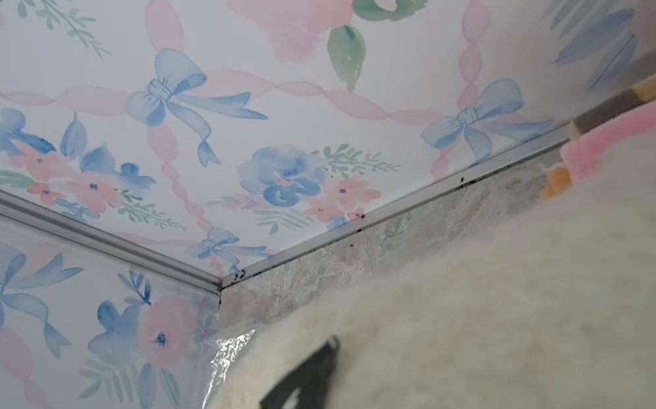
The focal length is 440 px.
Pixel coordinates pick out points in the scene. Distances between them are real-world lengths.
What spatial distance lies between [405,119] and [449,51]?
0.11 m

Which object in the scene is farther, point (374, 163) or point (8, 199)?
point (8, 199)

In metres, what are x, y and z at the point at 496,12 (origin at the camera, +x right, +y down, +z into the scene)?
(0.186, -0.197, 0.484)

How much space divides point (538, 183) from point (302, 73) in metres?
0.34

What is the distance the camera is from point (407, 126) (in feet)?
2.06

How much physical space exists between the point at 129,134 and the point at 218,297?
0.50 m

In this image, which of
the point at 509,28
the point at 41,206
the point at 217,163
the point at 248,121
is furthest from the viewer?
the point at 41,206

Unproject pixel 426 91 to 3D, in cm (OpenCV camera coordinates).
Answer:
(12.8, -13.7, 57.6)

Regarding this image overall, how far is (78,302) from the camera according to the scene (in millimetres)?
839

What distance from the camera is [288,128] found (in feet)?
2.11

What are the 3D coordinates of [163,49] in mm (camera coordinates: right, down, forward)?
(-196, -173, 552)

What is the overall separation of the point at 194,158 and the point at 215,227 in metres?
0.19

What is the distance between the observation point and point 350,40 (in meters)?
0.53

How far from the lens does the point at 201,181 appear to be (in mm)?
752

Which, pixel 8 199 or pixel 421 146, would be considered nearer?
pixel 421 146

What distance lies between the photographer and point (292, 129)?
0.65m

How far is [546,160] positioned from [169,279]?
789mm

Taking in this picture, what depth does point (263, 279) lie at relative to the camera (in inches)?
36.25

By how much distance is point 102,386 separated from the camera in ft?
2.67

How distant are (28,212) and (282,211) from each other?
1.452 feet

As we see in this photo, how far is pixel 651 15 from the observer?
473 millimetres

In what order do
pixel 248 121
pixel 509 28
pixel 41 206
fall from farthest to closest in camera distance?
pixel 41 206 → pixel 248 121 → pixel 509 28

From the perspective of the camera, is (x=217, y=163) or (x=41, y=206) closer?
(x=217, y=163)
